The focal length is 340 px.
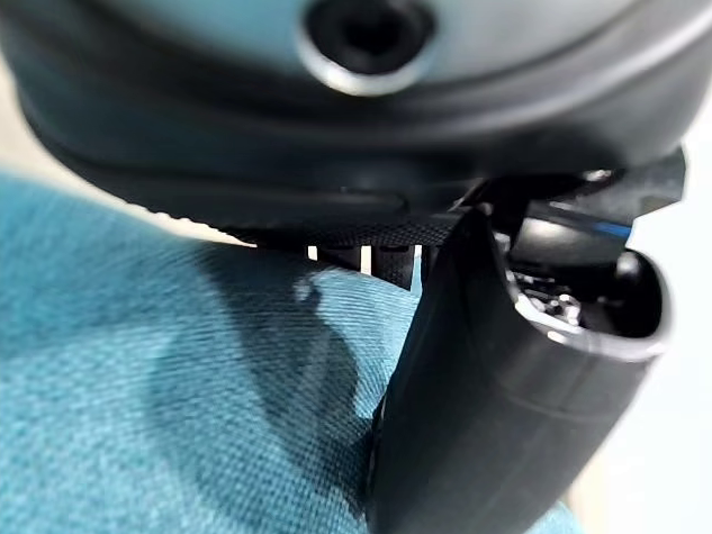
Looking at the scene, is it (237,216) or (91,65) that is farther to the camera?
(237,216)

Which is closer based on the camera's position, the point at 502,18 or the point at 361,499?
the point at 502,18

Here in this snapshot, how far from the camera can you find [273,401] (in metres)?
0.080

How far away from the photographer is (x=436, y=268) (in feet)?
0.229

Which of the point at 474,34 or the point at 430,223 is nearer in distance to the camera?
the point at 474,34

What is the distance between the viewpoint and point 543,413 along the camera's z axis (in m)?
0.058

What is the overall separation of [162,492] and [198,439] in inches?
0.42

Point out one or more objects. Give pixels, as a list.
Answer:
- blue cloth (164,425)

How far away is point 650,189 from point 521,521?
71mm

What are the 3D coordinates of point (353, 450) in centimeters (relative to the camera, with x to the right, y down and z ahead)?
(0.0, 4.5, 8.1)

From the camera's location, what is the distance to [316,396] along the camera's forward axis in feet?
0.269

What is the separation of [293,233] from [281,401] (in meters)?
0.040

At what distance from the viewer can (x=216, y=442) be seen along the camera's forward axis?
0.073 metres

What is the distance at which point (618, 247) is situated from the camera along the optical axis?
0.058 metres

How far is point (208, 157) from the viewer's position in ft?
0.202

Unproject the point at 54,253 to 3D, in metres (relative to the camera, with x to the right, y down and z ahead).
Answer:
(-0.068, -0.003, 0.080)

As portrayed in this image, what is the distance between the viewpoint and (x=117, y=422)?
6.6cm

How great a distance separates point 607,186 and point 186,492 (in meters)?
0.096
